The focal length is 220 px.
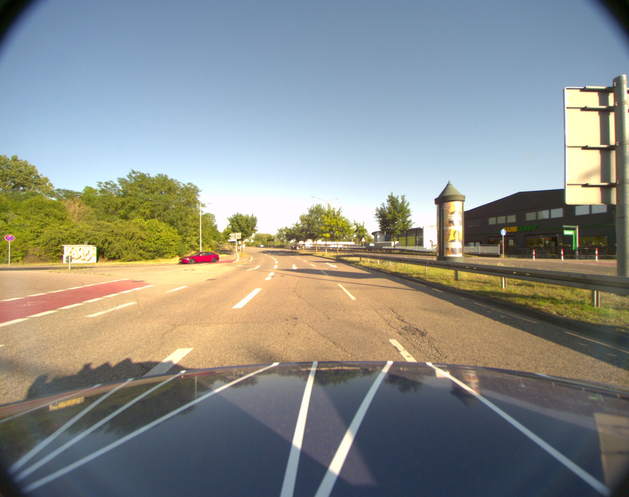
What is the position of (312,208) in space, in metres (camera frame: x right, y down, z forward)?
(-0.69, -8.66, 44.84)

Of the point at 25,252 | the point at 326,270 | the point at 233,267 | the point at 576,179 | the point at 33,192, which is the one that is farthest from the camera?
the point at 33,192

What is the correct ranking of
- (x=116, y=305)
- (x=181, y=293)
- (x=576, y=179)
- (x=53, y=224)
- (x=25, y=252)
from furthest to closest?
(x=53, y=224), (x=25, y=252), (x=181, y=293), (x=116, y=305), (x=576, y=179)

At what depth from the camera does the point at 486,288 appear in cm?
743

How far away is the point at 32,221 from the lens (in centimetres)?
2697

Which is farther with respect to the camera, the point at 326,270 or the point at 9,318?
the point at 326,270

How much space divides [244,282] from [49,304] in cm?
654

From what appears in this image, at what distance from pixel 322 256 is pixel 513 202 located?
2683 cm

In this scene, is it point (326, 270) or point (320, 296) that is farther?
point (326, 270)

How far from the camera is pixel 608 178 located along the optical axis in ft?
18.7

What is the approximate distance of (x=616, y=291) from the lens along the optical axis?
3.73m

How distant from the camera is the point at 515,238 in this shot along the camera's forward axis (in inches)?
1339

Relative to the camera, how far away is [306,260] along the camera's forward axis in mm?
25912

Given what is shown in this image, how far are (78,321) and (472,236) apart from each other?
43052 millimetres

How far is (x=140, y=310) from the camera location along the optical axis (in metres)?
6.40

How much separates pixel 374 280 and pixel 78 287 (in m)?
13.8

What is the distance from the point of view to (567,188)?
5583 mm

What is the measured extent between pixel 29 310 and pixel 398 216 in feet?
117

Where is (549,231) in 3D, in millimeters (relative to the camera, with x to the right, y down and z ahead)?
(27844, -2367, 26357)

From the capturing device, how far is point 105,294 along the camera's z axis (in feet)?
28.9

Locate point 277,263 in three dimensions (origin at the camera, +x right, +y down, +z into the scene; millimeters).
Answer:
(-4029, 1359, 23366)

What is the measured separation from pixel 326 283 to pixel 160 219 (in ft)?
118
